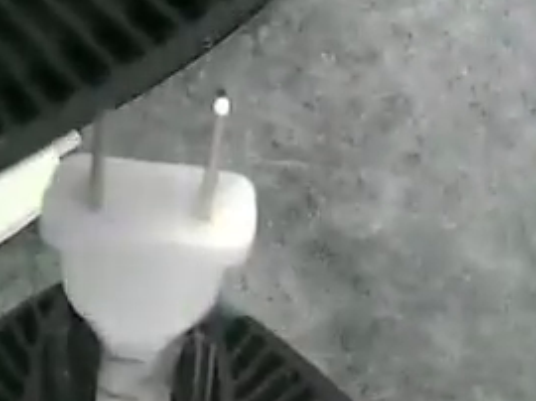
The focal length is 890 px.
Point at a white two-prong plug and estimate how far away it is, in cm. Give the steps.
Position in the image: (145, 233)
Edge pixels: (66, 290), (253, 237)
Size in pixels = sqrt((253 - 66)^2 + (290 - 237)^2) = 194 px
Real size ≈ 2.4 cm
Depth = focal length * real size / size in pixels = 890 * 2.4 / 194 = 11.0 cm
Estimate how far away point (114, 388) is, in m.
0.117
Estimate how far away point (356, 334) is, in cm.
23.6
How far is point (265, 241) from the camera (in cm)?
23.1
